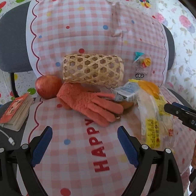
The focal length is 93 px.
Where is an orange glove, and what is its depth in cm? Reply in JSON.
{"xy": [88, 104], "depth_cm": 18.7}
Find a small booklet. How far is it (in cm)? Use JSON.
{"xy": [16, 111], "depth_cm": 16.7}
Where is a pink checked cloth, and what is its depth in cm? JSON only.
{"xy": [77, 37], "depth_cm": 20.2}
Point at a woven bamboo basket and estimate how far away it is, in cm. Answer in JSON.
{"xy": [92, 70], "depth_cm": 18.7}
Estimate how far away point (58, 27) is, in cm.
18.2
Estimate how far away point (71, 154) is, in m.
0.136
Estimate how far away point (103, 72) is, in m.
0.188
